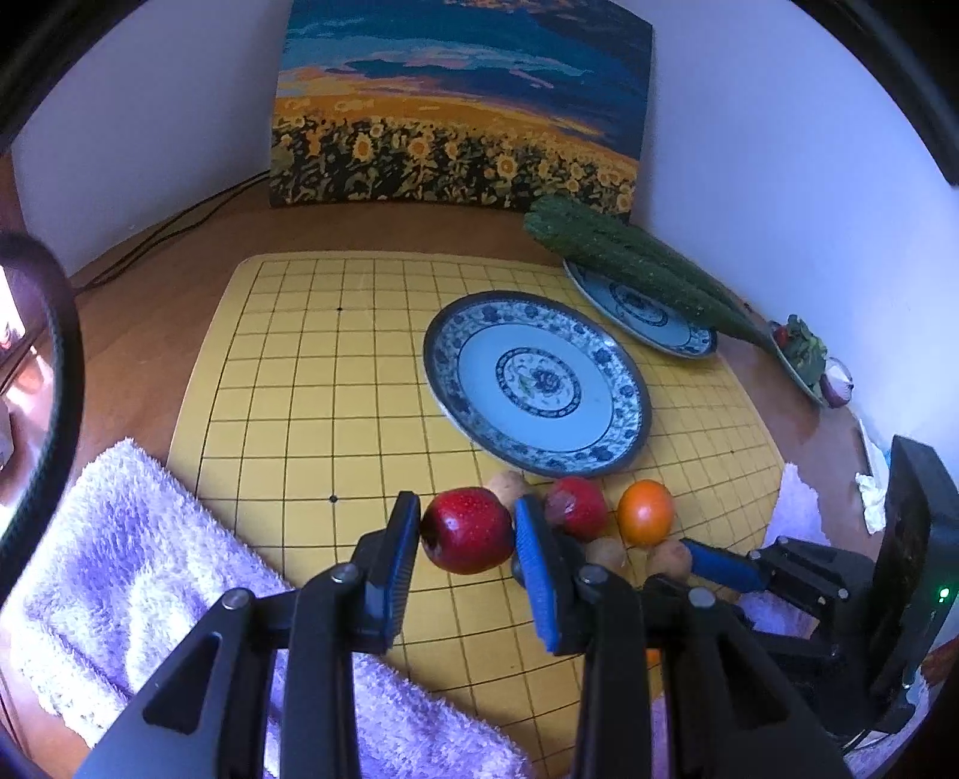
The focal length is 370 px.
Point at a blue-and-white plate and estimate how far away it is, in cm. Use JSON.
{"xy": [521, 371], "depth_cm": 22.5}
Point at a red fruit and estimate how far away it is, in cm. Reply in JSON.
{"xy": [574, 507], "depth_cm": 15.0}
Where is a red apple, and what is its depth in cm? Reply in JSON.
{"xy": [464, 528], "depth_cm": 11.4}
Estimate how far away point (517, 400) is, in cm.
21.0
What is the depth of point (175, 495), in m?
0.121
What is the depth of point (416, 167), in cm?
34.8
